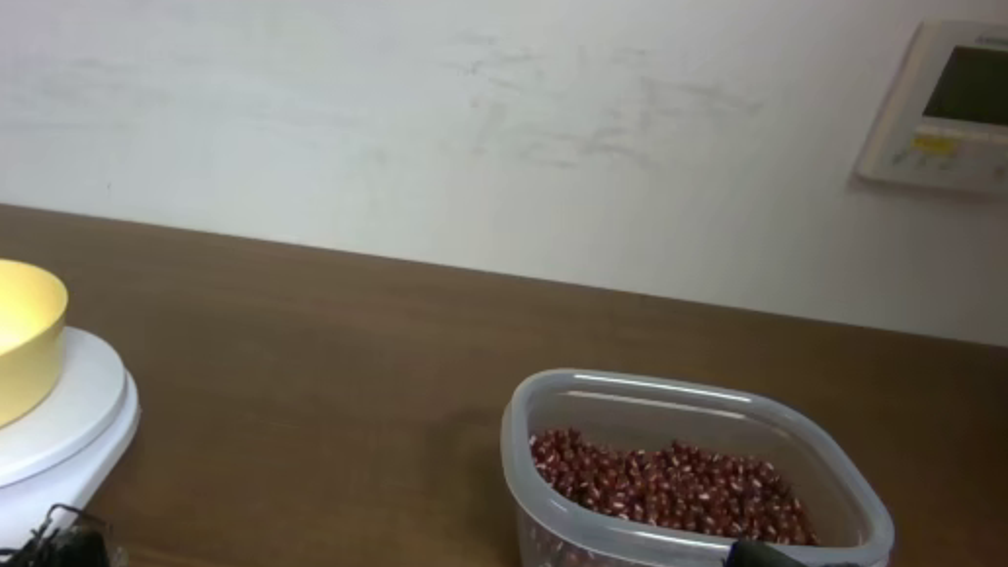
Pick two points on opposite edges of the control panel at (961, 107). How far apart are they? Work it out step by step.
Actual span ≈ 12.8 cm
Edge pixels: (953, 187), (970, 22)
Apparent span = sqrt((970 - 953)^2 + (187 - 22)^2) = 166 px
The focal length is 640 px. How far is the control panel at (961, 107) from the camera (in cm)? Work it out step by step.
Distance from the camera = focal length * actual span / apparent span = 640 * 12.8 / 166 = 49.3 cm
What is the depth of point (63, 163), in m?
0.61
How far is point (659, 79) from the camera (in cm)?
52.2
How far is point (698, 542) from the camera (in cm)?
23.7
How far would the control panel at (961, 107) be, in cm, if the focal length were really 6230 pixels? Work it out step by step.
Distance from the camera = focal length * actual span / apparent span = 6230 * 12.8 / 166 = 480.4 cm
